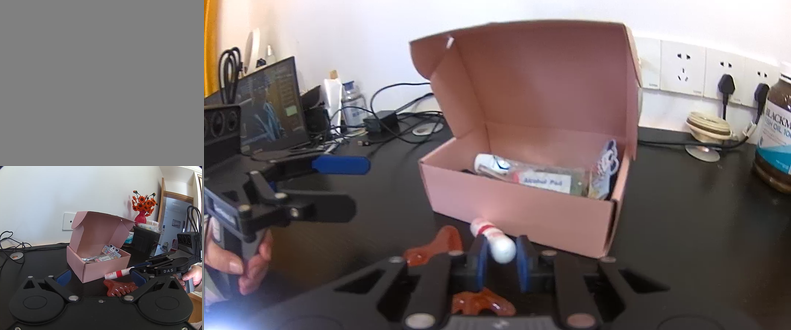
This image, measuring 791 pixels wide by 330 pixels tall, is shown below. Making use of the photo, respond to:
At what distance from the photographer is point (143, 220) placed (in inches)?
29.06

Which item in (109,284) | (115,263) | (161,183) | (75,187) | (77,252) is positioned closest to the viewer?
(109,284)

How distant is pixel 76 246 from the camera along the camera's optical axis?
237 millimetres

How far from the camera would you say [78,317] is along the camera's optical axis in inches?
1.64

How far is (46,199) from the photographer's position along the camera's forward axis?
34.0cm

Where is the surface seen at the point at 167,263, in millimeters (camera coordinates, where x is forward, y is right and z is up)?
(165, 144, -33)

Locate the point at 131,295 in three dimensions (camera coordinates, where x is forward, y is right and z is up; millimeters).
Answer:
(62, 23, -35)

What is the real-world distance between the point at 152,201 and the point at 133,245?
41.1 centimetres

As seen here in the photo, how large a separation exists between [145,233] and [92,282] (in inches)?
20.13

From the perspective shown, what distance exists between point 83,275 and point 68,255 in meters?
0.097

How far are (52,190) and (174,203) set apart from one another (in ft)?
13.732

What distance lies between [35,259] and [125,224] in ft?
1.100

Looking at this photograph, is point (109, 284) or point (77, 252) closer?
point (109, 284)

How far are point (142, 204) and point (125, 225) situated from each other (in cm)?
51.6

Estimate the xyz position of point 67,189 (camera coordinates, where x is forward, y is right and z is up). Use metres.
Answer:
(0.392, -0.170, 0.304)

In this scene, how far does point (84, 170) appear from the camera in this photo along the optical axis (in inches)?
15.64

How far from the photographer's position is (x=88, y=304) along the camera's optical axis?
2.11 inches

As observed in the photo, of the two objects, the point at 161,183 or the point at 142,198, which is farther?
the point at 161,183

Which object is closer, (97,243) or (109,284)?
(109,284)

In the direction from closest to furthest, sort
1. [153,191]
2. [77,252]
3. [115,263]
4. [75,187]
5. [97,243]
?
[115,263] < [77,252] < [97,243] < [75,187] < [153,191]

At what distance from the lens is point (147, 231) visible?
22.33 inches

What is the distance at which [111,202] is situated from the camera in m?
0.627

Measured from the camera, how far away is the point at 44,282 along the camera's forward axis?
0.077 meters
